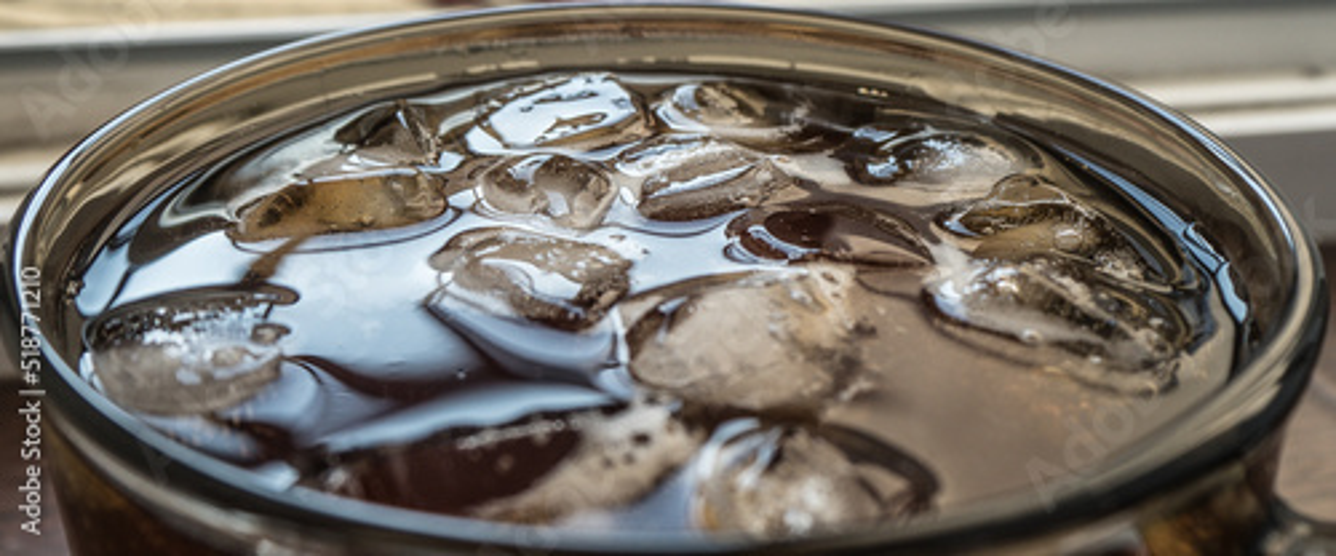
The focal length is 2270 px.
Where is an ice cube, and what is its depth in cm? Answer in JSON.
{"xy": [1064, 319], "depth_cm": 18.0}
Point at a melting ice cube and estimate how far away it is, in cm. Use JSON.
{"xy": [754, 343], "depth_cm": 17.1}
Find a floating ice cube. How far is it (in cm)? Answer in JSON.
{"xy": [517, 461], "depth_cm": 15.4}
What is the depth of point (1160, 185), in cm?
19.8
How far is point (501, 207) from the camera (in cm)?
19.8
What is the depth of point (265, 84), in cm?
20.7
